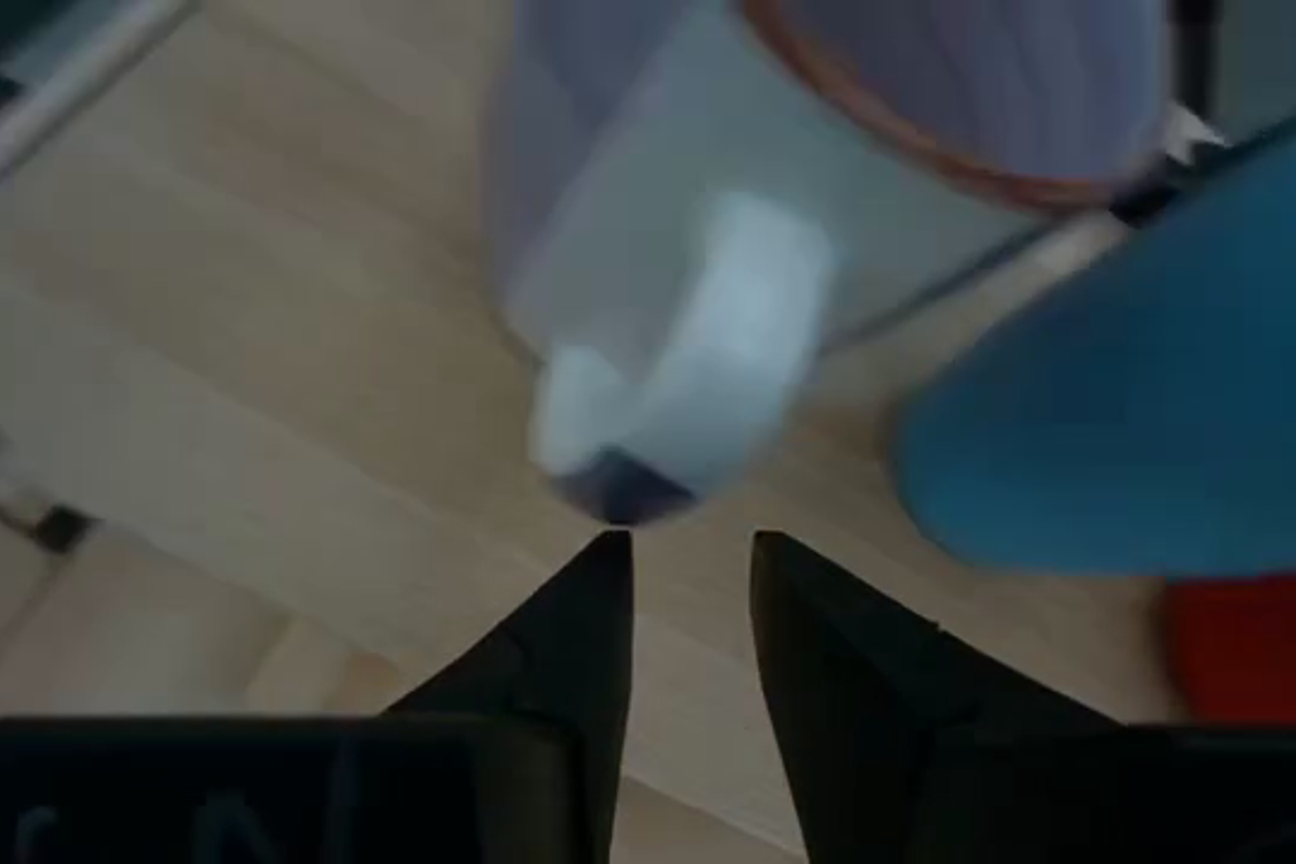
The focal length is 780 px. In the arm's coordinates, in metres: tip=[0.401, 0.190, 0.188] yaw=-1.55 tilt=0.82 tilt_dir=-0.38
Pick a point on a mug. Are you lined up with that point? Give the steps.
Mug: pixel (680, 97)
Going straight down, the gripper lands at: (583, 628)
Error right in the image ≈ -0.020 m (measured in the arm's xy plane; from this camera angle, the point appears right of the landing spot)
Error up in the image ≈ 0.046 m
Image right, in the arm's axes = (cos(yaw), sin(yaw)) = (cos(-1.55), sin(-1.55)) = (0.021, -1.000)
Image up, in the arm's axes = (-sin(yaw), cos(yaw)) = (1.000, 0.021)
Move = error right · image right + error up · image up = -0.020 · (0.021, -1.000) + 0.046 · (1.000, 0.021) = (0.046, 0.021) m
New position = tip + move = (0.401, 0.190) + (0.046, 0.021) = (0.447, 0.211) m
Length of the move = √(0.046² + 0.021²) = 0.051 m
Lined up (within 0.02 m)? 0.051 ≥ 0.02, so no
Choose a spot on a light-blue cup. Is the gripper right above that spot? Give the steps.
Light-blue cup: pixel (1153, 435)
Going straight down, the gripper lands at: (583, 628)
Error right in the image ≈ 0.084 m
Error up in the image ≈ 0.029 m
Image right, in the arm's axes = (cos(yaw), sin(yaw)) = (cos(-1.55), sin(-1.55)) = (0.021, -1.000)
Image up, in the arm's axes = (-sin(yaw), cos(yaw)) = (1.000, 0.021)
Move = error right · image right + error up · image up = 0.084 · (0.021, -1.000) + 0.029 · (1.000, 0.021) = (0.031, -0.083) m
New position = tip + move = (0.401, 0.190) + (0.031, -0.083) = (0.432, 0.107) m
Length of the move = √(0.031² + (-0.083)²) = 0.089 m
Lined up (within 0.02 m)? 0.089 ≥ 0.02, so no
